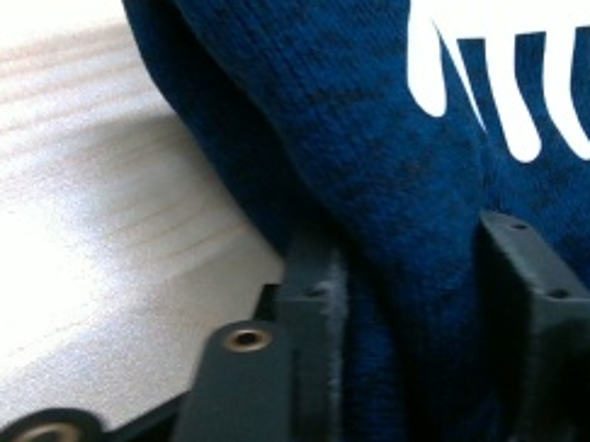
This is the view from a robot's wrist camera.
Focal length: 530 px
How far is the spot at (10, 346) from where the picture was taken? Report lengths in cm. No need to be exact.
10 cm.
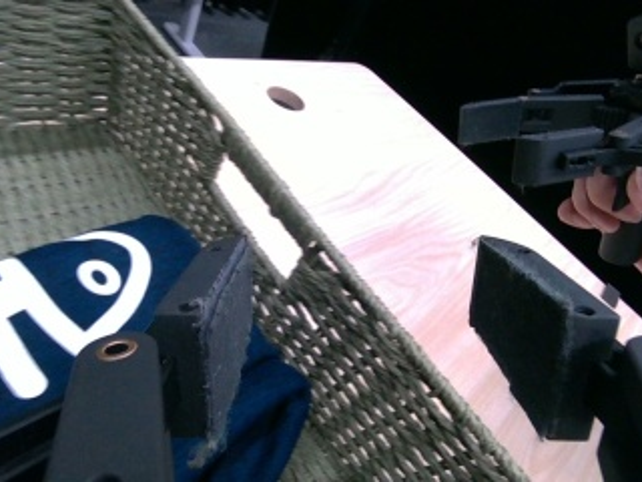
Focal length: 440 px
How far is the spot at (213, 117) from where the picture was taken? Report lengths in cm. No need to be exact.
26 cm.
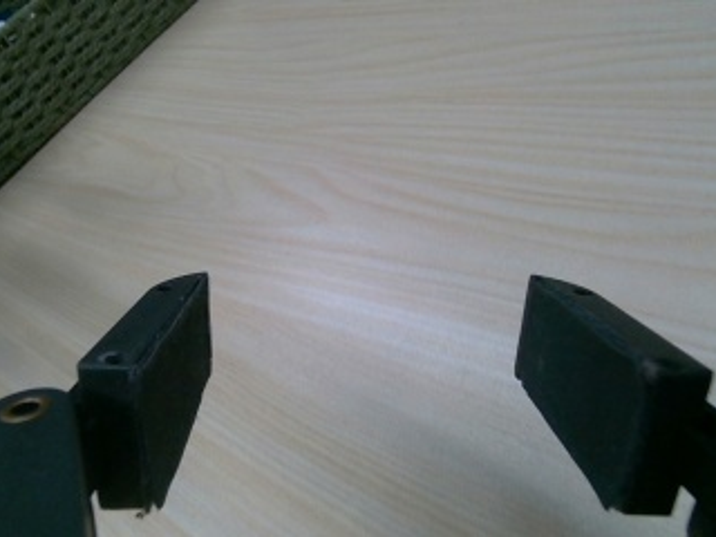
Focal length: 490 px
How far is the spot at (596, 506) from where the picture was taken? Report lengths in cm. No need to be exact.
13 cm.
